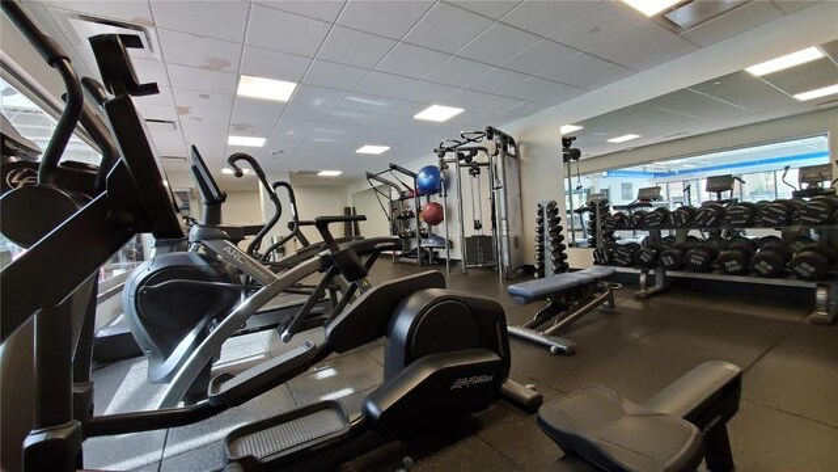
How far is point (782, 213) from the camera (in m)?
3.148
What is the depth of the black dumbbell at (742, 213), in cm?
334.2
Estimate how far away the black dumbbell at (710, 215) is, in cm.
359.8
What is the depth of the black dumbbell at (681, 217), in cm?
381.6
